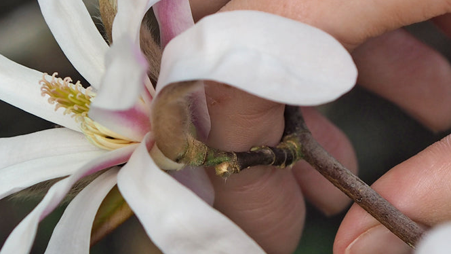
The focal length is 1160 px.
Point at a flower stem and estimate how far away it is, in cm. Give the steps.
Location: (325, 166)
Edge pixels: (207, 149), (422, 227)
Size in the image = sqrt((422 - 207)**2 + (227 - 149)**2) = 229 px
Physical size ~ 3.3 cm
Depth = focal length * physical size / size in the image = 1160 * 3.3 / 229 = 16.7 cm
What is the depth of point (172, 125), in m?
0.151
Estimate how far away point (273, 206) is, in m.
0.204
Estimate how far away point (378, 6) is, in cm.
16.1
